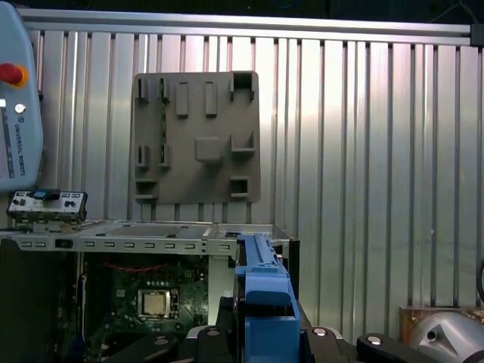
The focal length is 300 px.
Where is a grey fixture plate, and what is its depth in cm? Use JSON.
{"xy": [197, 147], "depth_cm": 35.7}
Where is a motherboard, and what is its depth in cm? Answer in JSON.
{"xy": [126, 296], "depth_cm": 47.1}
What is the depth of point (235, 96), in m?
0.496
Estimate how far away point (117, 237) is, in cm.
33.0
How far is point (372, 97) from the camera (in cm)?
51.3
